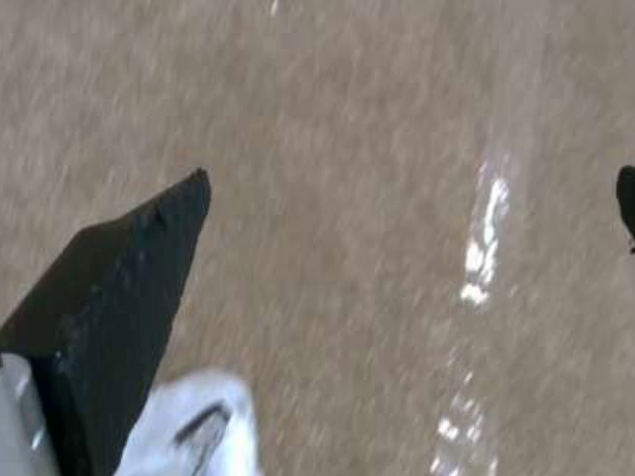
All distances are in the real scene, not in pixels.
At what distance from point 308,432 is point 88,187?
14.3cm

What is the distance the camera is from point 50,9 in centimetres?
27.5

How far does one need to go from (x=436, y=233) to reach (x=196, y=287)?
0.144 metres

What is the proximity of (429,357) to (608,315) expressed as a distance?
147 mm

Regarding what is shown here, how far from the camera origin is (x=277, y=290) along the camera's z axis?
0.907 ft

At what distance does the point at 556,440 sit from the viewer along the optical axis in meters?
0.303

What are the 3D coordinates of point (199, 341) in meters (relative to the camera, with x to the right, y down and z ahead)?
(-0.057, 0.038, 0.260)

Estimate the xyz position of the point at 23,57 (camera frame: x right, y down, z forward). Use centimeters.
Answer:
(-14.7, -6.9, 26.6)

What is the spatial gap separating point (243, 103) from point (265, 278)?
0.255 feet

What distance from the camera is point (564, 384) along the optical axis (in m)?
0.314

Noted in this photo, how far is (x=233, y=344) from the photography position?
264 mm

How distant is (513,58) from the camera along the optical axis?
1.194 ft

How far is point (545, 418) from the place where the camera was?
11.99 inches

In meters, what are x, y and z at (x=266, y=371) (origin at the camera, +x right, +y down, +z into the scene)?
(-0.025, 0.051, 0.266)

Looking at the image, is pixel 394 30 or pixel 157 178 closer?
pixel 157 178

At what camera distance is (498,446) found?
0.292 metres

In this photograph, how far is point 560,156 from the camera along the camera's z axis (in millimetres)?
355

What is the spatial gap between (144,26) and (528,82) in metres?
0.267

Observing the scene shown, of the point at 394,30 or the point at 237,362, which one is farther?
the point at 394,30

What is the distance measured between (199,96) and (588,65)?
1.012 feet
